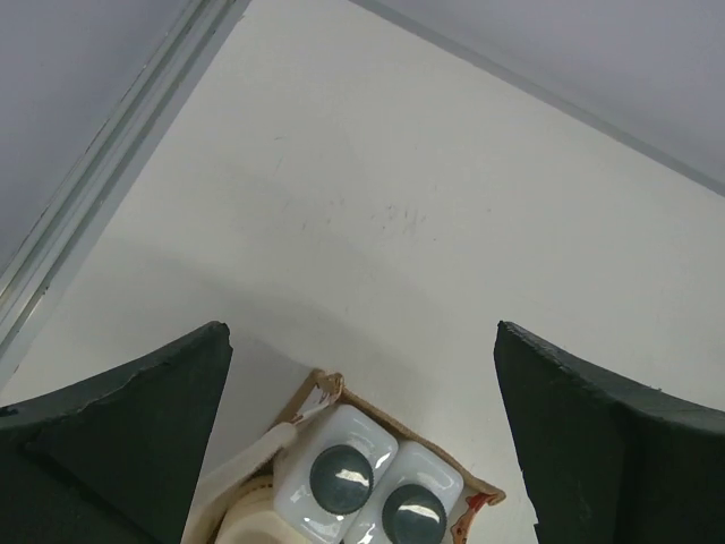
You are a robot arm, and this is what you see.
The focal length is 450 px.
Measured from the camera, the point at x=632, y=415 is 7.2 cm away.
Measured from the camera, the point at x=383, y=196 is 48.7 cm away.
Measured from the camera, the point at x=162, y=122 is 46.1 cm away.
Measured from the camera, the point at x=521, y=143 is 54.2 cm away.
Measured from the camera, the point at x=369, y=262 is 46.6 cm away.
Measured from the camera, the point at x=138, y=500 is 9.0 cm away.
